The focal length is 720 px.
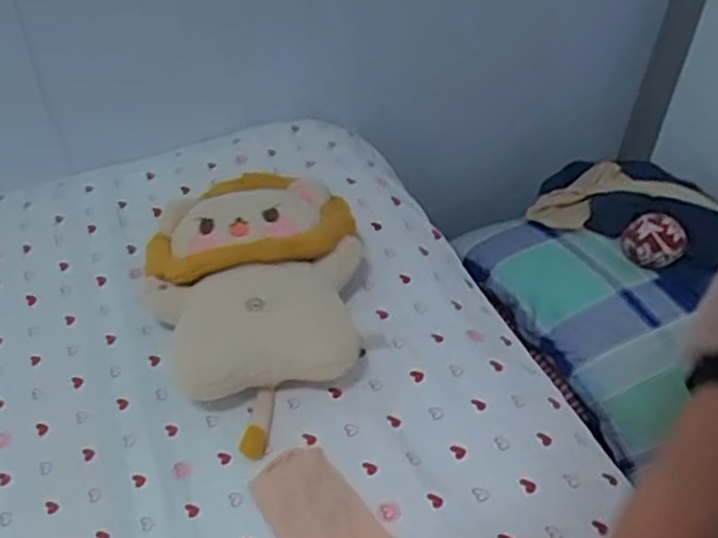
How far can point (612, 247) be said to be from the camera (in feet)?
3.97

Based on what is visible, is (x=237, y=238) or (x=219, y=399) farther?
(x=237, y=238)

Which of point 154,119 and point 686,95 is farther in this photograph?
point 686,95

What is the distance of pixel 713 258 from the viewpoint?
3.685ft

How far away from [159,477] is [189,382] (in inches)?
4.11

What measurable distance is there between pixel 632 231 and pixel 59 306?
853 mm

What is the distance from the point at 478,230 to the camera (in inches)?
52.59

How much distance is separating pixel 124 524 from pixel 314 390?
0.24 meters

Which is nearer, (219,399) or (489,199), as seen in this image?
(219,399)

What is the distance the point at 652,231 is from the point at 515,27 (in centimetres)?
36.5

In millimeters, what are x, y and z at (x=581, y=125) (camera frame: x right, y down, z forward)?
(388, -252, 1370)

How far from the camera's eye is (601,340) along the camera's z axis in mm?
1098

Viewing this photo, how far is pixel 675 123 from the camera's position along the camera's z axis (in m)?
1.43

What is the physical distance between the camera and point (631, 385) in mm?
1028

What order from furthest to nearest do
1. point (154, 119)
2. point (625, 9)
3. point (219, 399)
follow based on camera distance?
point (625, 9) → point (154, 119) → point (219, 399)

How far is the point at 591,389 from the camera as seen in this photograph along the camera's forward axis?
1.06m

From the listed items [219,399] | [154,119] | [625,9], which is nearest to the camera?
[219,399]

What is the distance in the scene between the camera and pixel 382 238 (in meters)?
0.97

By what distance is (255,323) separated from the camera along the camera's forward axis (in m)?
0.77

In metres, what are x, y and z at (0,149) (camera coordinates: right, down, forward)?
(-0.488, -0.164, 0.940)

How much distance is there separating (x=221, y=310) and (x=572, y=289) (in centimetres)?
61.3

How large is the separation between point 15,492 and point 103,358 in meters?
0.18

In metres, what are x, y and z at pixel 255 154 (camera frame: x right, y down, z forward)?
(-0.159, -0.174, 1.096)
